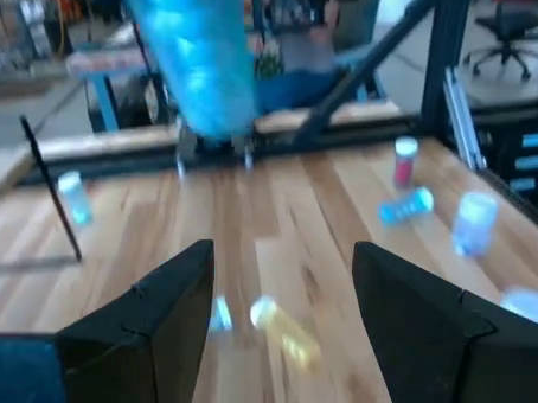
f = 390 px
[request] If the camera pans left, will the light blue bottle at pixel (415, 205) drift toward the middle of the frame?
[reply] no
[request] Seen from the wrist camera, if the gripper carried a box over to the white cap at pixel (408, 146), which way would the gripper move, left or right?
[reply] right
